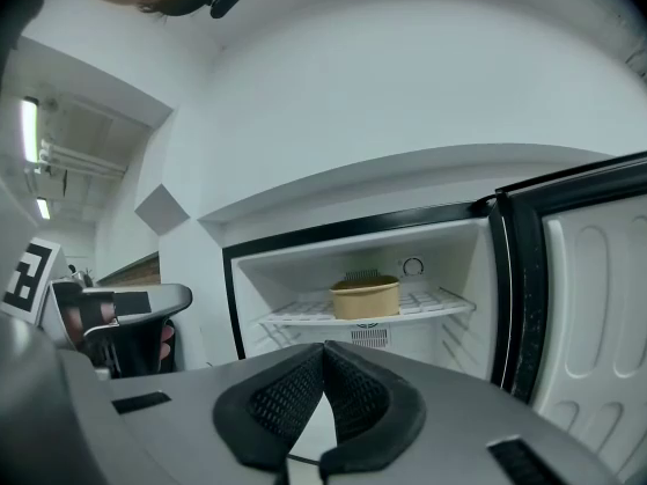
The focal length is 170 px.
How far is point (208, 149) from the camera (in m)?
0.70
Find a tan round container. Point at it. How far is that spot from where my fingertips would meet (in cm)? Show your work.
Where the fingertips would meet: pixel (317, 338), depth ≈ 10.7 cm
Tan round container: pixel (364, 299), depth ≈ 24.2 cm
Forward = object depth - fingertip depth = 24.2 - 10.7 = 13.5 cm
Right of the fingertips ≈ 5.8 cm
Down from the fingertips ≈ 0.9 cm
Straight-line distance = √(forward² + right² + down²) = √(13.5² + 5.8² + 0.9²) = 14.7 cm
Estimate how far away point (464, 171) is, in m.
0.51
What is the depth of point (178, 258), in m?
0.69
